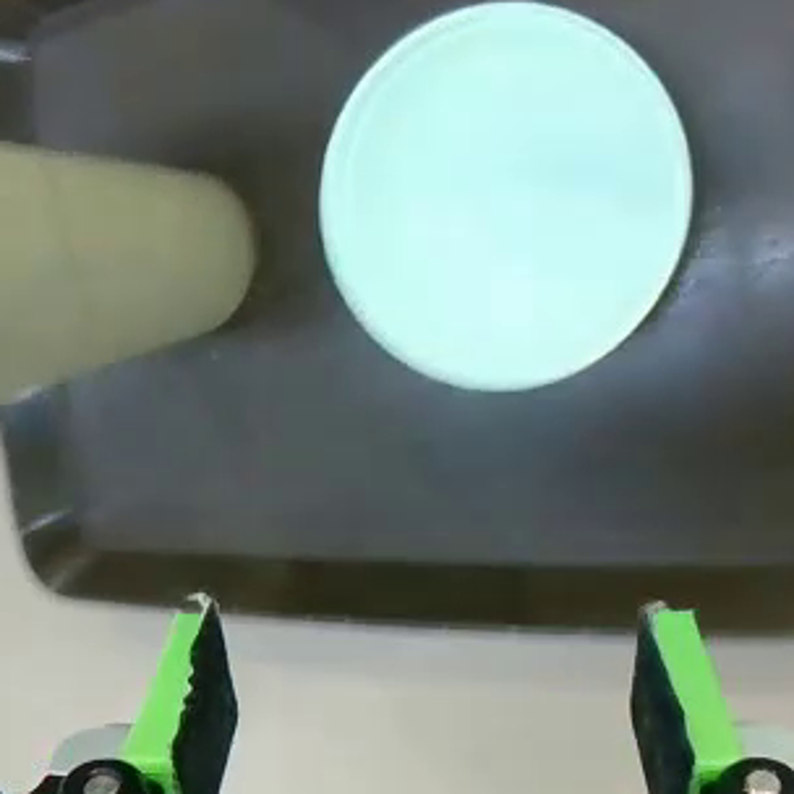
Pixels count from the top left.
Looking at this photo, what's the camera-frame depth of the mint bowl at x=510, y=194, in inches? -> I'd say 12.6 in.
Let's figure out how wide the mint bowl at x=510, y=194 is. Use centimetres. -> I'd say 11.3 cm.
